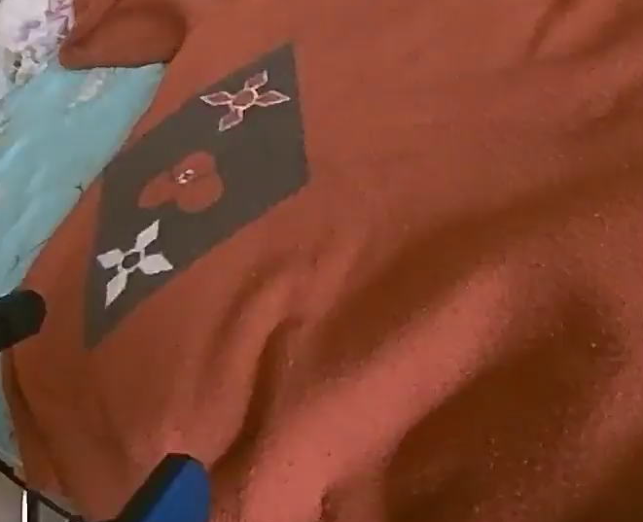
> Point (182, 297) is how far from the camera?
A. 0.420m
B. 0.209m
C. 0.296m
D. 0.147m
C
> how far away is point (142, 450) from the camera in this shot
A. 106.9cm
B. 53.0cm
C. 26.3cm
C
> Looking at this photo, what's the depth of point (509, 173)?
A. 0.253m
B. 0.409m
A
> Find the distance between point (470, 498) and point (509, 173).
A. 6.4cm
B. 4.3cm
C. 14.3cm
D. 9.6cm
C
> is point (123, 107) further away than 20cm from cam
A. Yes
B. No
A
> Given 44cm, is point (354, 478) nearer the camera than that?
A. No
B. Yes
B
